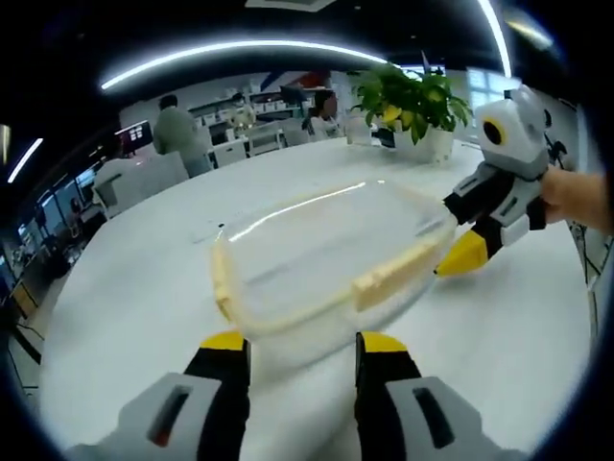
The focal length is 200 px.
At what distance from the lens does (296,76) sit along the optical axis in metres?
4.616

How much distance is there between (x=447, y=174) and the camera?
40.9 cm

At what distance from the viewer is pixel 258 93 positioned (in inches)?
174.51

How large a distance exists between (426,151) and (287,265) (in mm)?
545

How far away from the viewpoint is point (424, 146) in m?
0.464

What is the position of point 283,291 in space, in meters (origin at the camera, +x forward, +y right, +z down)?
(0.156, -0.016, 0.042)

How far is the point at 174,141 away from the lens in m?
1.657

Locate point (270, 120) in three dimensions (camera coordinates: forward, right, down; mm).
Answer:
(4711, -896, -3141)

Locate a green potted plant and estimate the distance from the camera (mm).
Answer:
[413,101], 378 mm

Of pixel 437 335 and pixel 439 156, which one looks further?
pixel 439 156

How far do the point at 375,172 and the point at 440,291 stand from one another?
0.357 meters

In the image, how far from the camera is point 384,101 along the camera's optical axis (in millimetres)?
415

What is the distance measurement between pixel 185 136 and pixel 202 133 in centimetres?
52.7

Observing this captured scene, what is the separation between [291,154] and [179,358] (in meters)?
0.776

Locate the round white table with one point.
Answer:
(125, 307)

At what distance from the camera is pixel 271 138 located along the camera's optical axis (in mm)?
2566

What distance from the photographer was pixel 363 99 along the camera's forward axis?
48.6 cm

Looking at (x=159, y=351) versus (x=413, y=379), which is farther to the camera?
(x=159, y=351)

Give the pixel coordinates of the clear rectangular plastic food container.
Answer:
(321, 254)

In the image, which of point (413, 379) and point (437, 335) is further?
point (437, 335)
